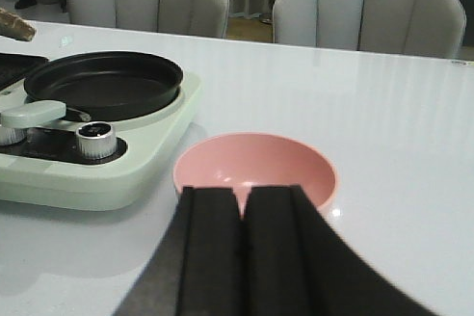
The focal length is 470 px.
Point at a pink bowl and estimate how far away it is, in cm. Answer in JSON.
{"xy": [241, 162], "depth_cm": 43.4}
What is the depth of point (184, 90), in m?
0.533
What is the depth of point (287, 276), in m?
0.084
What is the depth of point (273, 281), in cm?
8.2
